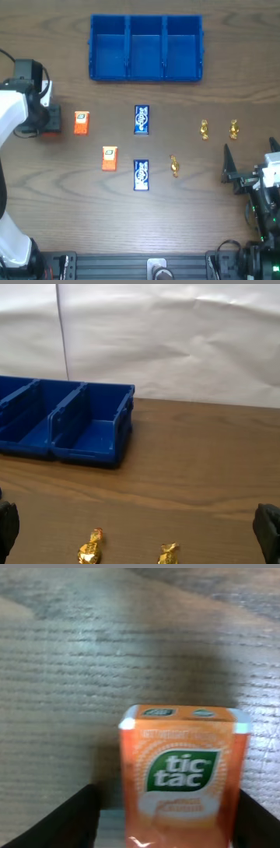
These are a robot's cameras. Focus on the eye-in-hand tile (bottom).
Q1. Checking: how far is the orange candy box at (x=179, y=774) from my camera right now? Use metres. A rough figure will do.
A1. Measured from the camera, the orange candy box at (x=179, y=774) is 0.07 metres away.

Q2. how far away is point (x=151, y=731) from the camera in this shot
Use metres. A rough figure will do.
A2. The range from the camera to point (x=151, y=731) is 0.07 metres.

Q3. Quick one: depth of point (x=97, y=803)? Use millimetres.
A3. From the lens, point (x=97, y=803) is about 100 millimetres away.

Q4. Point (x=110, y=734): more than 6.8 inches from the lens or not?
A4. no

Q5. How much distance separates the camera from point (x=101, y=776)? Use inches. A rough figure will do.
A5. Measured from the camera, point (x=101, y=776) is 4 inches away.

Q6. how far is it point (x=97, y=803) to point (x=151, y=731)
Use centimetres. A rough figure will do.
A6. The distance from point (x=97, y=803) to point (x=151, y=731) is 5 centimetres.

